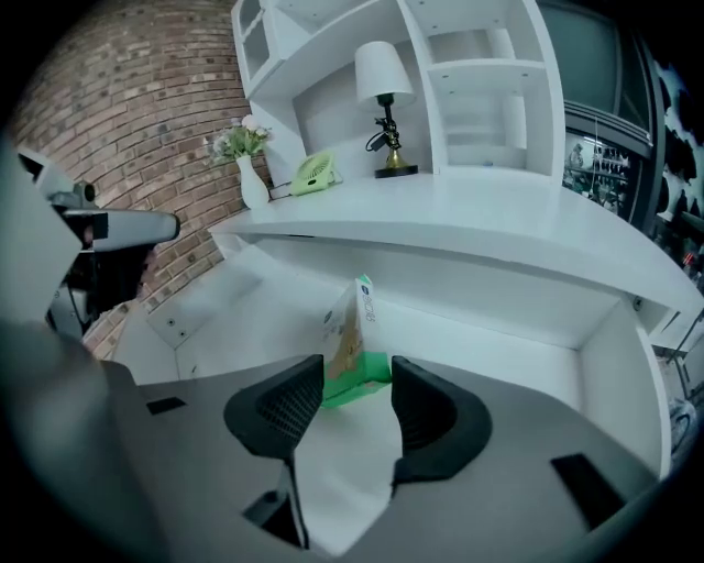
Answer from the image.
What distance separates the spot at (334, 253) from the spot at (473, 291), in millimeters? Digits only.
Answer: 170
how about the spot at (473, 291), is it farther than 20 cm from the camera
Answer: nope
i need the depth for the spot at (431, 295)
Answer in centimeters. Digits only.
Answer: 17.1
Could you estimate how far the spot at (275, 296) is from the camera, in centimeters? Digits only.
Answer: 29.1
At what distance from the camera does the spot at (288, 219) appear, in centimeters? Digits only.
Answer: 18.8
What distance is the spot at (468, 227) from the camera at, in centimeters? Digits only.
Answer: 7.7
